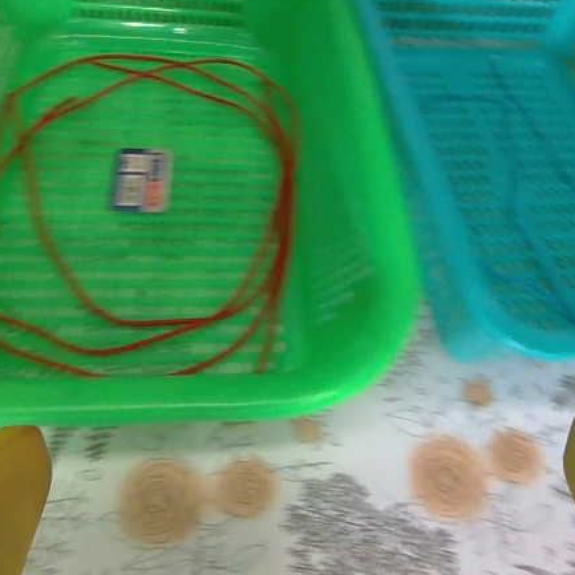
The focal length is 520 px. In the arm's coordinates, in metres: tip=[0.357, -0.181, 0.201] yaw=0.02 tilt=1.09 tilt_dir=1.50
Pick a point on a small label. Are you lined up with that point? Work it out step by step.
Small label: at (142, 179)
Going straight down, the gripper lands at: (243, 561)
Error right in the picture ≈ -0.080 m
Error up in the picture ≈ 0.221 m
Picture right, in the arm's axes = (cos(yaw), sin(yaw)) = (cos(0.02), sin(0.02)) = (1.000, 0.020)
Picture up, in the arm's axes = (-sin(yaw), cos(yaw)) = (-0.020, 1.000)
Move = error right × picture right + error up × picture up = -0.080 × (1.000, 0.020) + 0.221 × (-0.020, 1.000) = (-0.084, 0.219) m
Target = tip + move = (0.357, -0.181) + (-0.084, 0.219) = (0.273, 0.038) m
Length of the move = √((-0.084)² + 0.219²) = 0.235 m
Lined up (within 0.02 m)? 0.235 ≥ 0.02, so no
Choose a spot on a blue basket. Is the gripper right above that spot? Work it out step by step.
Blue basket: at (557, 336)
Going straight down, the gripper lands at: (243, 561)
Error right in the picture ≈ 0.114 m
Error up in the picture ≈ 0.067 m
Picture right, in the arm's axes = (cos(yaw), sin(yaw)) = (cos(0.02), sin(0.02)) = (1.000, 0.020)
Picture up, in the arm's axes = (-sin(yaw), cos(yaw)) = (-0.020, 1.000)
Move = error right × picture right + error up × picture up = 0.114 × (1.000, 0.020) + 0.067 × (-0.020, 1.000) = (0.113, 0.069) m
Target = tip + move = (0.357, -0.181) + (0.113, 0.069) = (0.470, -0.112) m
Length of the move = √(0.113² + 0.069²) = 0.132 m
Lined up (within 0.02 m)? 0.132 ≥ 0.02, so no
